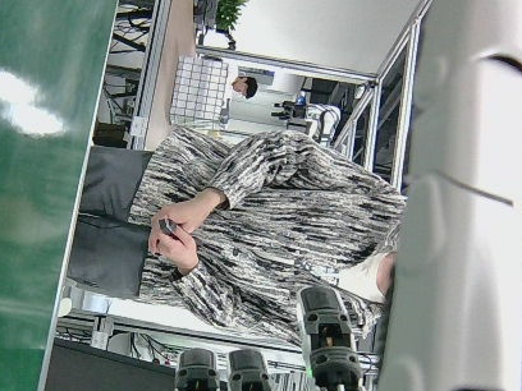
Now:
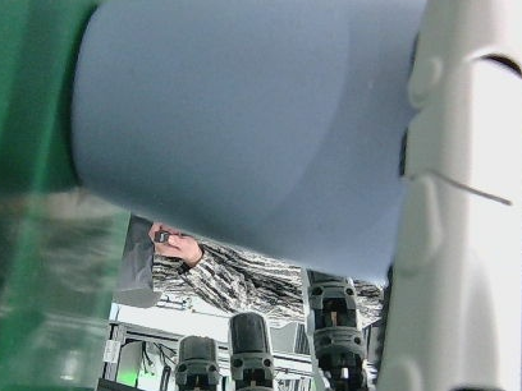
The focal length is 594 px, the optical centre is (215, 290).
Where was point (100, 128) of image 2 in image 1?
moved
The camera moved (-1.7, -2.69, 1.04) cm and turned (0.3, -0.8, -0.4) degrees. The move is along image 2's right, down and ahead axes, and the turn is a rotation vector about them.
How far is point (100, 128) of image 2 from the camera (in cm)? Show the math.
In image 1: it moved, so can't triangulate
Depth ≈ 23.0 cm
